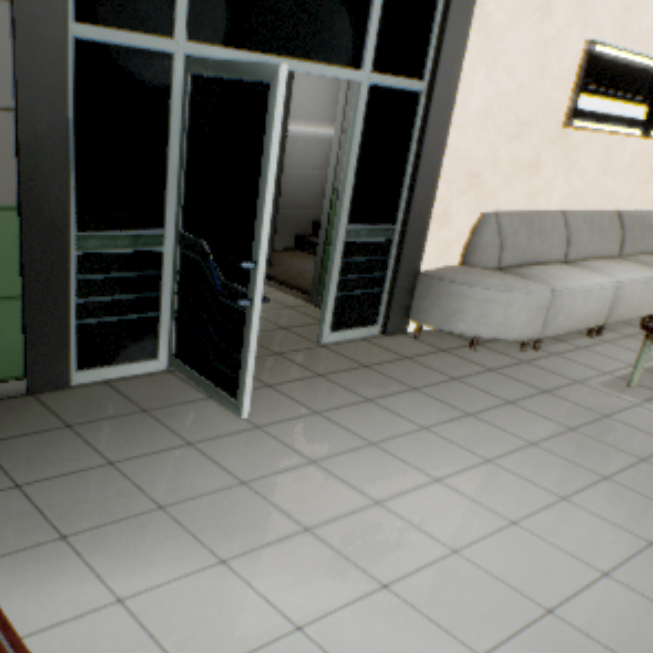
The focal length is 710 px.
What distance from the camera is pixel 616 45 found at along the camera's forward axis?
7.66 metres

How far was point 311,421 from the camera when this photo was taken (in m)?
4.49

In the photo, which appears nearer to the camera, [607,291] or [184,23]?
[184,23]

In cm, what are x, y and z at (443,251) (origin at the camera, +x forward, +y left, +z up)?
(676, -104, 62)

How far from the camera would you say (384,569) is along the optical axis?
306 centimetres

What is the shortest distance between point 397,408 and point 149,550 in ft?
7.83

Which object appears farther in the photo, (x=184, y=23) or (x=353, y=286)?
(x=353, y=286)

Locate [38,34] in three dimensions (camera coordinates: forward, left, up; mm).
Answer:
(3792, 1488, 1453)

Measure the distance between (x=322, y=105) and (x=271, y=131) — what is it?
5844 millimetres

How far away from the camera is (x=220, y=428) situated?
13.8 feet

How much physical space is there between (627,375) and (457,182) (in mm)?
2245

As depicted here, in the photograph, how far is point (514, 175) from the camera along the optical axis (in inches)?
282

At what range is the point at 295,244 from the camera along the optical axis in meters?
9.83

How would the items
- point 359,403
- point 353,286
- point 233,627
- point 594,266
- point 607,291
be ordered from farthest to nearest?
point 594,266
point 607,291
point 353,286
point 359,403
point 233,627

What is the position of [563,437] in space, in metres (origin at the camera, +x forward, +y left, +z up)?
(4.86, -1.58, -0.79)

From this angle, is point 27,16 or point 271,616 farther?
point 27,16

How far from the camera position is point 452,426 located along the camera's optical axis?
4760mm

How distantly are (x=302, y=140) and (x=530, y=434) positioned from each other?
5.77 metres

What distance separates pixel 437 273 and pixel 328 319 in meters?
1.10

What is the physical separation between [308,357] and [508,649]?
327 cm

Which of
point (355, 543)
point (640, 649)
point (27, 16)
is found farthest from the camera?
point (27, 16)

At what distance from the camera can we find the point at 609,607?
3059mm

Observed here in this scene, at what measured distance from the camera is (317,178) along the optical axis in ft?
32.1
